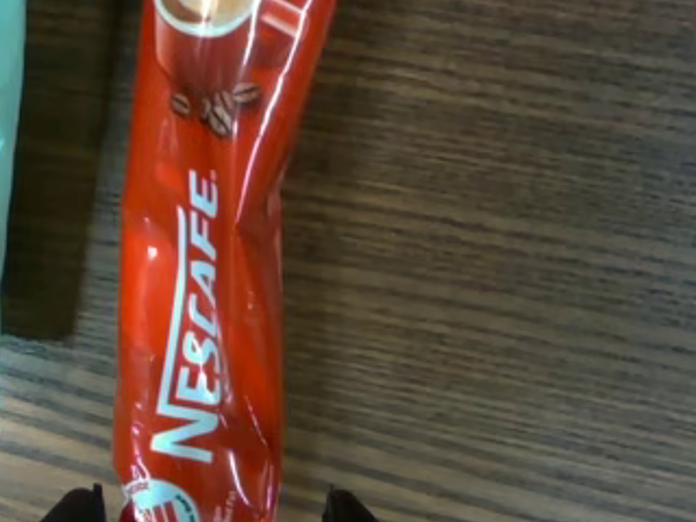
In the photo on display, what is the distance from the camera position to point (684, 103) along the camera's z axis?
0.346ft

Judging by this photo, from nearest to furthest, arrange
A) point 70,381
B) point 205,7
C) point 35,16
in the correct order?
point 205,7
point 35,16
point 70,381

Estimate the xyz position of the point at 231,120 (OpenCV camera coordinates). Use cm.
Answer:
(-1.4, -1.7, 8.4)

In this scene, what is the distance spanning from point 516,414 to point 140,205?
0.231 feet

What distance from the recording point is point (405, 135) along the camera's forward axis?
10.6cm

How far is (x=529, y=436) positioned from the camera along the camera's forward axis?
12.3cm

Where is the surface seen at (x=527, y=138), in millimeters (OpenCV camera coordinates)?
(25, -17, 106)

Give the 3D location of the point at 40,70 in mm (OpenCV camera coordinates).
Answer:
(-47, -29, 102)

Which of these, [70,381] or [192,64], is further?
[70,381]

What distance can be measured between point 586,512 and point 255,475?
61 millimetres

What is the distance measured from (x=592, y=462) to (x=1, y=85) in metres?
0.108

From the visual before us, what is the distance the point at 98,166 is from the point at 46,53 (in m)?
0.019

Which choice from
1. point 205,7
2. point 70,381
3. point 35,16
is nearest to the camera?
point 205,7

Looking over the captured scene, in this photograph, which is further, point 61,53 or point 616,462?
point 616,462

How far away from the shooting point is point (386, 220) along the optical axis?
110 millimetres

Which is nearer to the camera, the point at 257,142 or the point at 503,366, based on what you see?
the point at 257,142

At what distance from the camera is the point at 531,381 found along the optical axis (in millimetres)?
119

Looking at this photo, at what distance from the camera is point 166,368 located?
0.306ft

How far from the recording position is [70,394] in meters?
0.121

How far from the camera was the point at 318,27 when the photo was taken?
0.272 ft

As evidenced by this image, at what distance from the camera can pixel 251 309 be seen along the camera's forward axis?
0.305 ft

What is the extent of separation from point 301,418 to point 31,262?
0.175ft

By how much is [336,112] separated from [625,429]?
6.9cm
